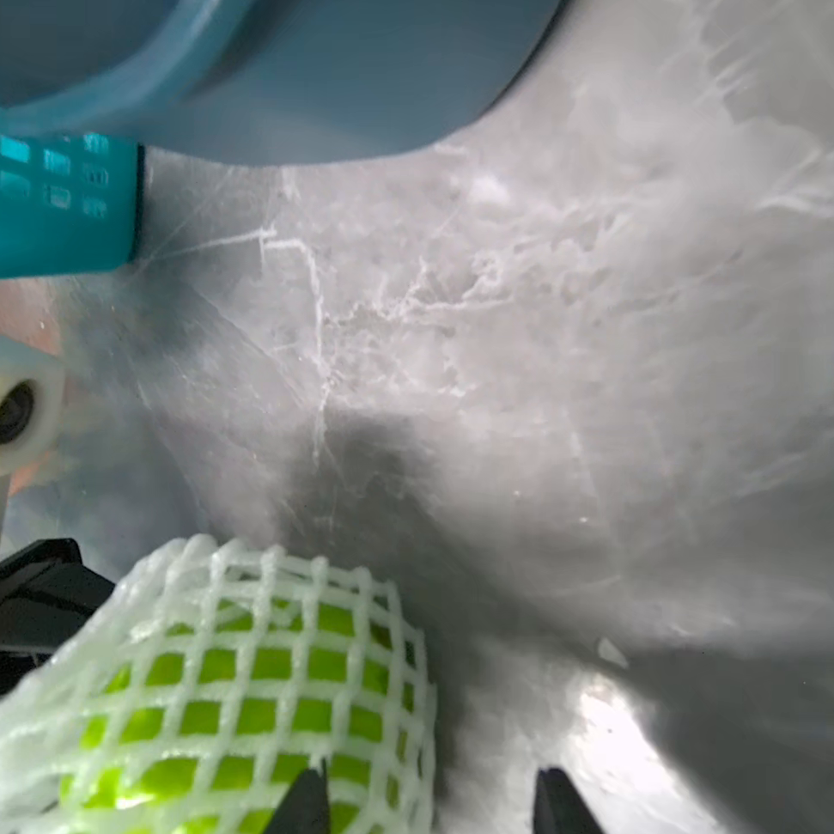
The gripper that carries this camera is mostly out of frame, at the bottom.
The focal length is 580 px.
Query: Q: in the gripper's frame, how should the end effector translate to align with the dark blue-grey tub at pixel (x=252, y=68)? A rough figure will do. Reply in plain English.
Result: The end effector points straight at the dark blue-grey tub after shifting 3 centimetres to the left and 10 centimetres up.
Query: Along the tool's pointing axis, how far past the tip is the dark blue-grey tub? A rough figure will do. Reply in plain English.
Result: Along the tool axis, the dark blue-grey tub sits beyond the tool tip by 4 centimetres.
